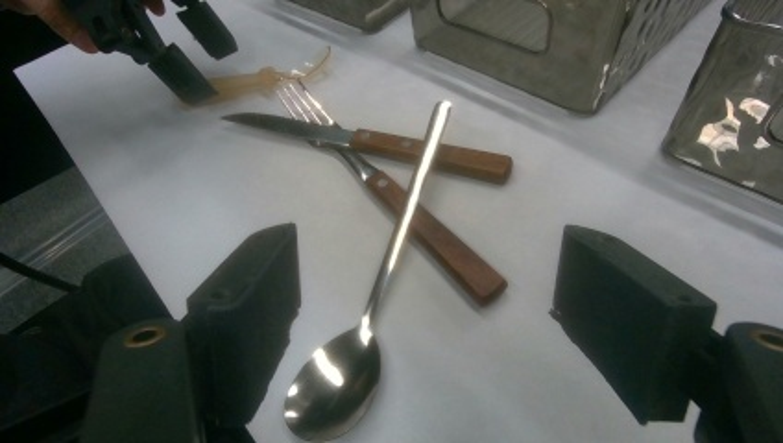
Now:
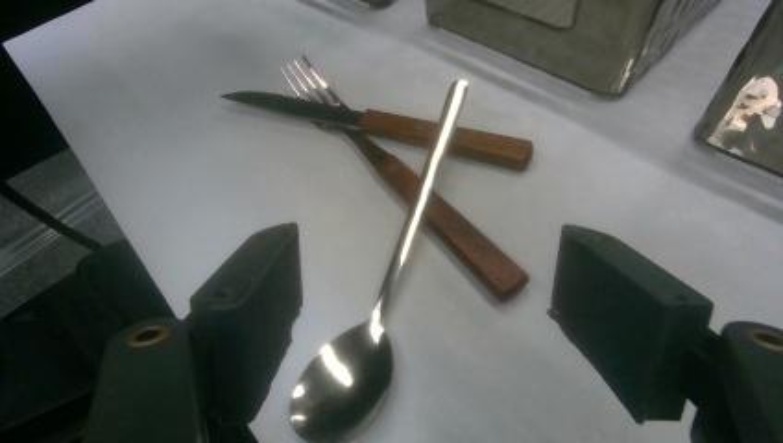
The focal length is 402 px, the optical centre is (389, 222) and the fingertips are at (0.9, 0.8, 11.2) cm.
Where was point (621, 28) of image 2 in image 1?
[590, 51]
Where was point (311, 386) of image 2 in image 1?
[304, 386]
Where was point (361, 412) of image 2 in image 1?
[350, 410]
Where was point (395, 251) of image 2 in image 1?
[383, 260]
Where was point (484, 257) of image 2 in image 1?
[466, 265]
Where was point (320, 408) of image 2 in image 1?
[312, 406]
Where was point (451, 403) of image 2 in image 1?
[435, 401]
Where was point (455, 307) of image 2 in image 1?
[439, 312]
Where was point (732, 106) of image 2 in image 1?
[694, 121]
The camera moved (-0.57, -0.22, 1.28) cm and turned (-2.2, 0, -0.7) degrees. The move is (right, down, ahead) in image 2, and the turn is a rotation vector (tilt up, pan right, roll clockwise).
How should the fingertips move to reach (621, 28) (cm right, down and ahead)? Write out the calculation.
In image 1: (590, 51)
Lens distortion: small
With the camera's turn undone = (590, 51) rotated by (2.2, 0, 0.7) degrees = (596, 35)
Shift in x = 596 − 621 = -25 px
Pixels from centre = 596 − 389 = 207 px
Depth = (focal length × move right − pixels from centre × move ahead) ÷ shift = (402 × (-0.57) − 207 × 1.28) ÷ (-25) = (-229.14 − 264.96) ÷ (-25) = -494.1 ÷ (-25) = 19.8 cm
Right of the camera ≈ 11.5 cm
Down from the camera ≈ -9.7 cm
From the fingertips = (right, down, depth) − fingertips = (11.5, -9.7, 19.8) − (0.9, 0.8, 11.2) = (10.6, -10.5, 8.6) cm
Would the fingertips close on that exact spot? no
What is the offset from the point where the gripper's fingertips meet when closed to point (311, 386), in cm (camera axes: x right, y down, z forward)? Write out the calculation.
In image 1: (304, 386)
Lens distortion: small
With the camera's turn undone = (304, 386) rotated by (2.2, 0, 0.7) degrees = (303, 367)
Shift in y = 367 − 386 = -19 px
Pixels from centre = 367 − 222 = 145 px
Depth = (focal length × move down − pixels from centre × move ahead) ÷ shift = (402 × (-0.22) − 145 × 1.28) ÷ (-19) = (-88.44 − 185.6) ÷ (-19) = -274.04 ÷ (-19) = 14.4 cm
Right of the camera = (x − centre x) × depth ÷ focal length = (311 − 389) × 14.4 ÷ 402 = -2.8 cm
Down from the camera = (y − centre y) × depth ÷ focal length = (386 − 222) × 14.4 ÷ 402 = 5.9 cm
From the fingertips = (right, down, depth) − fingertips = (-2.8, 5.9, 14.4) − (0.9, 0.8, 11.2) = (-3.7, 5.1, 3.2) cm
Would the fingertips close on that exact spot? no
